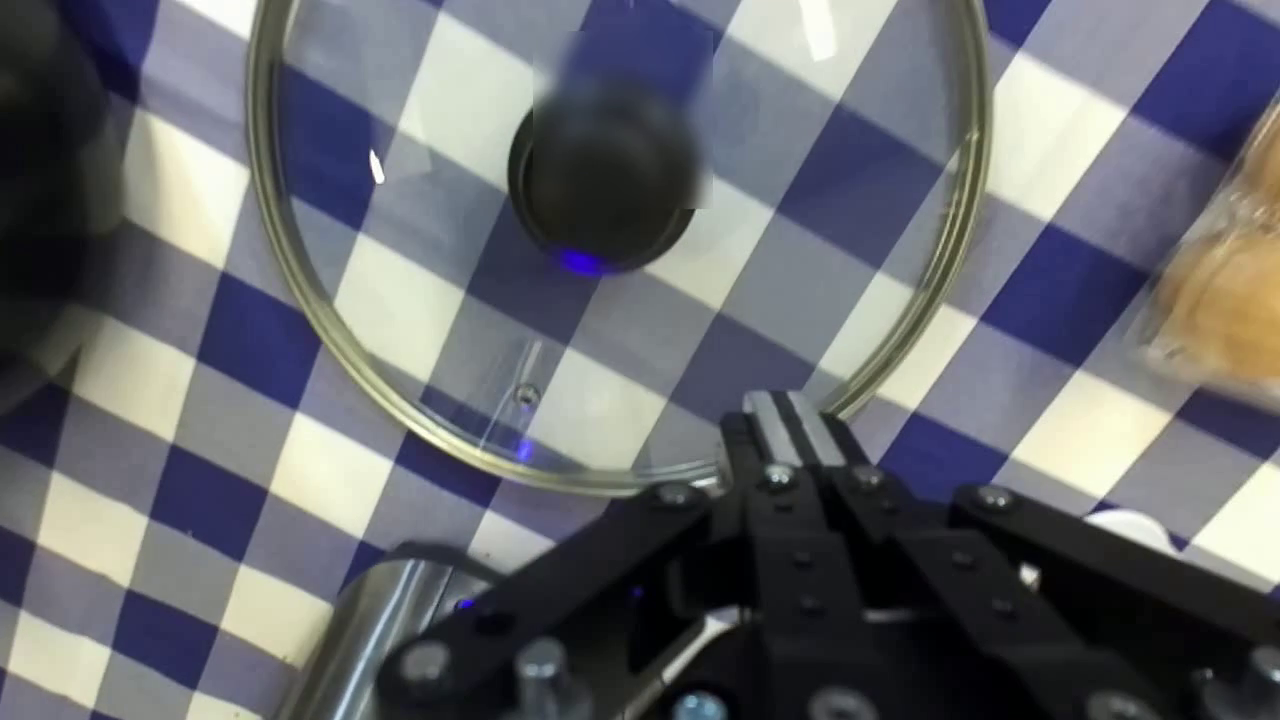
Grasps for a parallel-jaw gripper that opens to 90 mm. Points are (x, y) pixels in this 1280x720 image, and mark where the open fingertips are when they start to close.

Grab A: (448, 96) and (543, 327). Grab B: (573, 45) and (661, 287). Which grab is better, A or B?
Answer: B

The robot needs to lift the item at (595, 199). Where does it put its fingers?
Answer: [[508, 87], [698, 258]]

